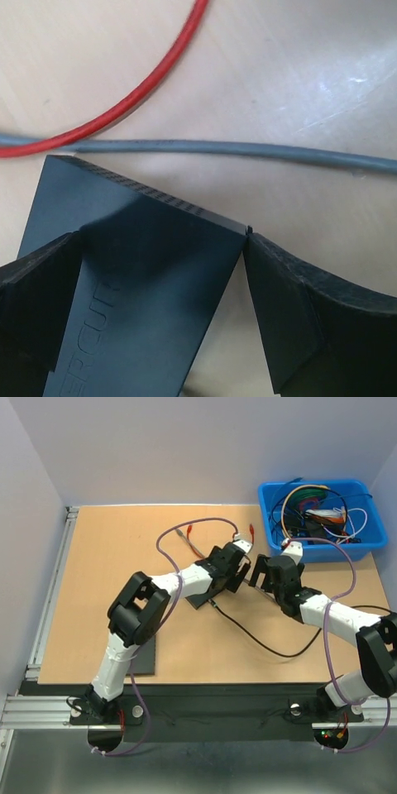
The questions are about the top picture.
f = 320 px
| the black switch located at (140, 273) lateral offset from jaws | left by 1.0cm |
